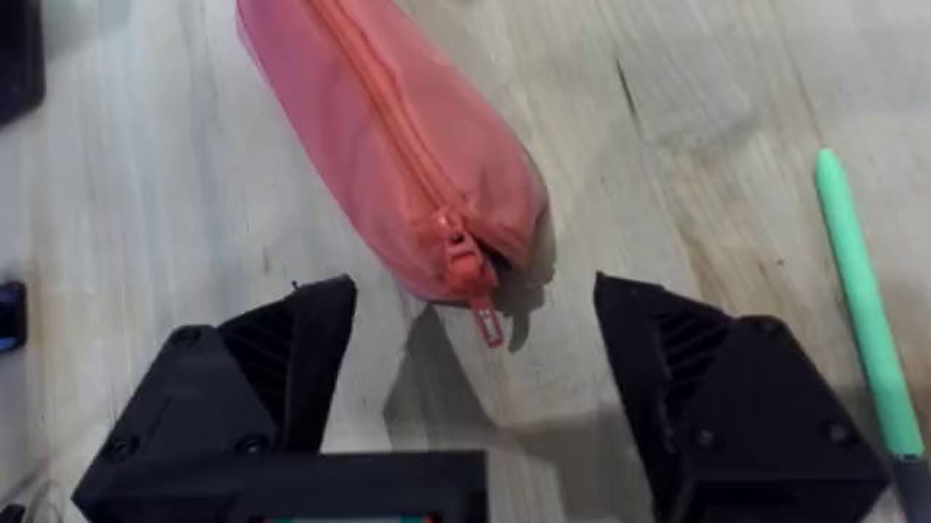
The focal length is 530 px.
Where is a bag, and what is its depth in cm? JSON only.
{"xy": [412, 146], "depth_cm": 18.5}
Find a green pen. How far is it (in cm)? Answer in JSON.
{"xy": [896, 416], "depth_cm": 18.3}
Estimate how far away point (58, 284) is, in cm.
35.5
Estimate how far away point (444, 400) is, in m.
0.253
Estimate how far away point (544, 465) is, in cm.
23.3
